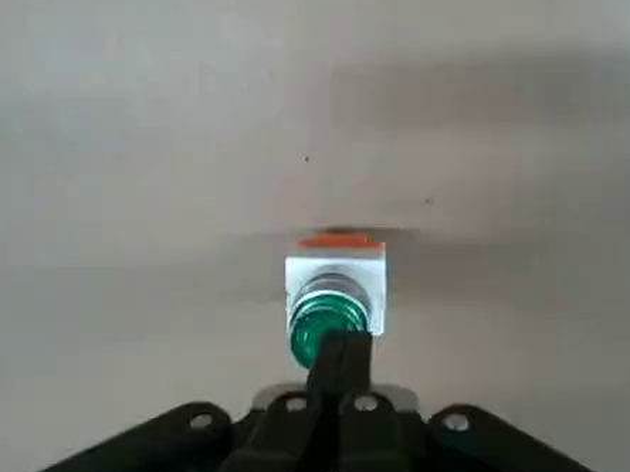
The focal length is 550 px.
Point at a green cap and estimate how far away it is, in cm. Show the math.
Position in the image: (322, 312)
Opposite edges: (291, 344), (356, 300)
Apparent span = √((356 - 291)² + (344 - 300)²) = 78 px
Physical span ≈ 2.5 cm
Distance from the camera = focal length × physical span / apparent span = 550 × 2.5 / 78 = 17.6 cm
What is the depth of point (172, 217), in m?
0.24
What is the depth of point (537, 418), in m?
0.26
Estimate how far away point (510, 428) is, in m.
0.10
